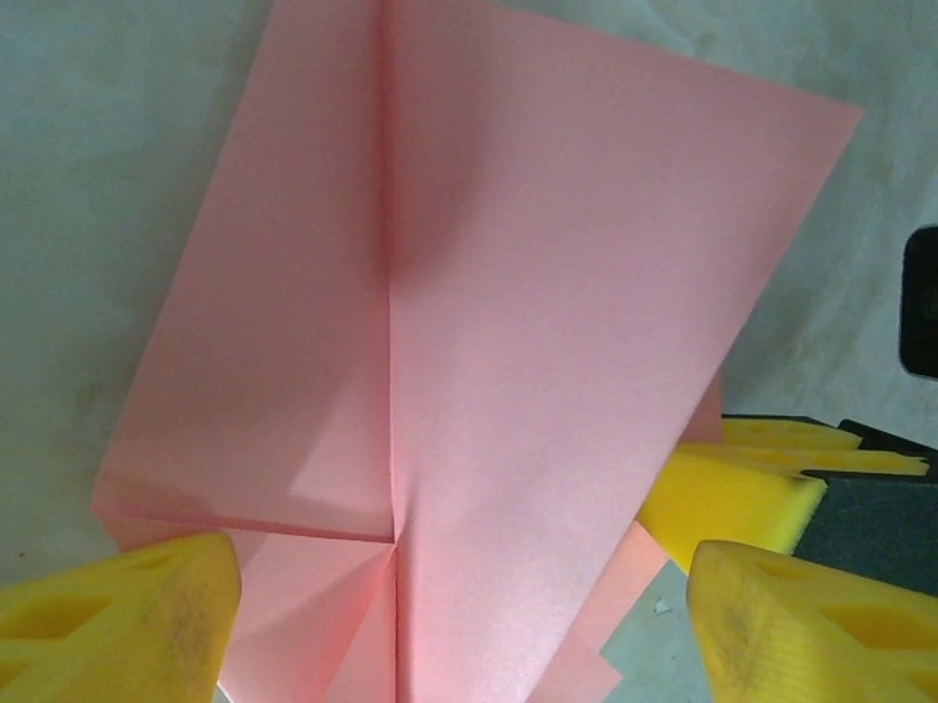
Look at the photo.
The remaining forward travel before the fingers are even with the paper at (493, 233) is 3.3 cm.
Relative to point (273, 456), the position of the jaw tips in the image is lower.
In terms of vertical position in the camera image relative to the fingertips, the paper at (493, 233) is further up.
